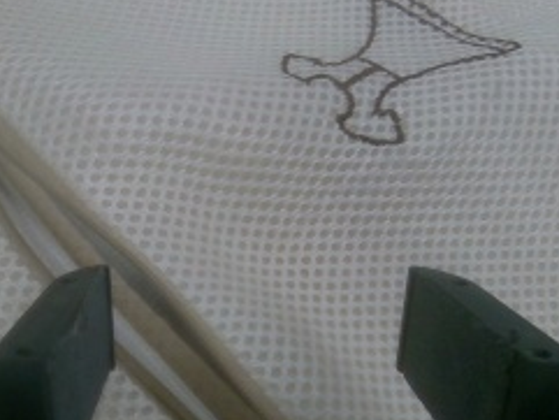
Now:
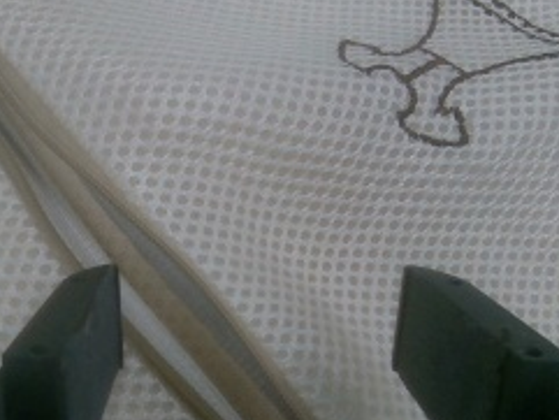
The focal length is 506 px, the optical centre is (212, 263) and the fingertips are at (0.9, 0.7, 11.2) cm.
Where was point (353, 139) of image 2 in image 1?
[296, 143]
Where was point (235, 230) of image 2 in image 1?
[189, 232]
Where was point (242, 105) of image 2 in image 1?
[190, 117]
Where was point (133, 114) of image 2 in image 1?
[90, 131]
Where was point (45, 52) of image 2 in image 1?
[9, 79]
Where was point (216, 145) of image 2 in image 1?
[168, 154]
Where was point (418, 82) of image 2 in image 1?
[355, 88]
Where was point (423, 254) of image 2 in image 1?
[370, 244]
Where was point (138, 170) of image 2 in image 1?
[96, 181]
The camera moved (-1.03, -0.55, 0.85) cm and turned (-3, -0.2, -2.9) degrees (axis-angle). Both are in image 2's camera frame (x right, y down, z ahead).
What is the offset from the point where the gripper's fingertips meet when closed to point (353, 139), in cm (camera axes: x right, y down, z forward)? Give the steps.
Match in image 1: (296, 143)
Lens distortion: small
With the camera's turn undone = (296, 143) rotated by (3, 0.2, 2.9) degrees = (306, 119)
Disparity in x = 306 - 353 = -47 px
Pixels from centre = 306 - 212 = 94 px
Depth = (focal length · move right - pixels from centre · move ahead) / disparity = (506 · (-1.03) - 94 · 0.85) / (-47) = (-521.18 - 79.9) / (-47) = -601.08 / (-47) = 12.8 cm
Right of the camera = (x - centre x) · depth / focal length = (353 - 212) · 12.8 / 506 = 3.6 cm
Down from the camera = (y - centre y) · depth / focal length = (139 - 263) · 12.8 / 506 = -3.1 cm
From the fingertips = (right, down, depth) - fingertips = (3.6, -3.1, 12.8) - (0.9, 0.7, 11.2) = (2.7, -3.8, 1.6) cm
Between the fingers? no
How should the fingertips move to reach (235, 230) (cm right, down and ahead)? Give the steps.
Match in image 1: (189, 232)
Lens distortion: small
With the camera's turn undone = (189, 232) rotated by (3, 0.2, 2.9) degrees = (193, 204)
Disparity in x = 193 - 235 = -42 px
Pixels from centre = 193 - 212 = -19 px
Depth = (focal length · move right - pixels from centre · move ahead) / disparity = (506 · (-1.03) - (-19) · 0.85) / (-42) = (-521.18 - (-16.15)) / (-42) = -505.03 / (-42) = 12.0 cm
Right of the camera = (x - centre x) · depth / focal length = (235 - 212) · 12.0 / 506 = 0.5 cm
Down from the camera = (y - centre y) · depth / focal length = (230 - 263) · 12.0 / 506 = -0.8 cm
From the fingertips = (right, down, depth) - fingertips = (0.5, -0.8, 12.0) - (0.9, 0.7, 11.2) = (-0.4, -1.5, 0.8) cm
Between the fingers? maybe
